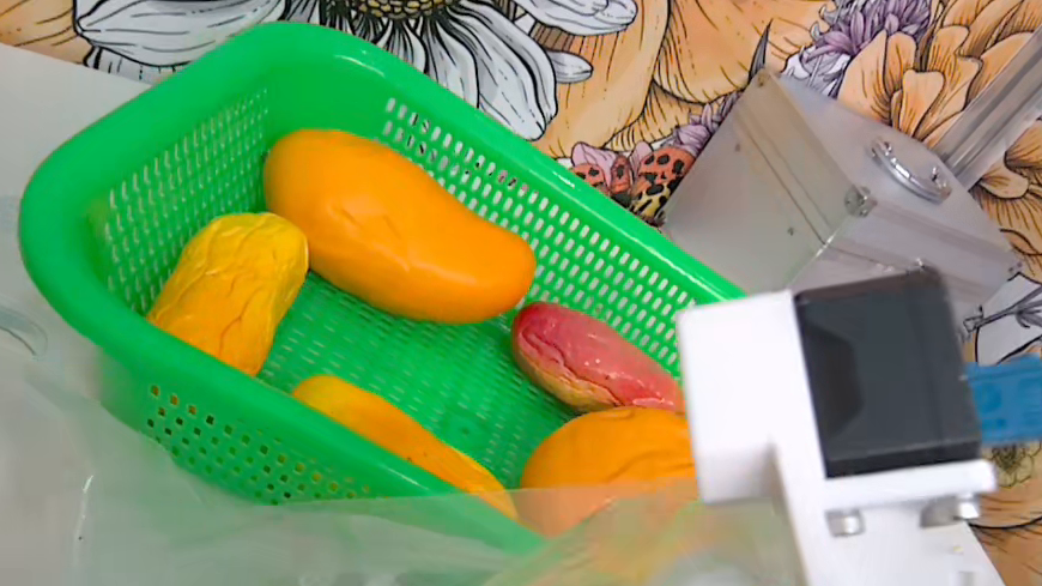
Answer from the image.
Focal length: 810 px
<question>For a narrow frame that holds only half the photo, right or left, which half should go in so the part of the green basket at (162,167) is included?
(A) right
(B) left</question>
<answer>(B)</answer>
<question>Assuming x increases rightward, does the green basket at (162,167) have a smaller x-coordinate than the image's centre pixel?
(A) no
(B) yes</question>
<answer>(B)</answer>
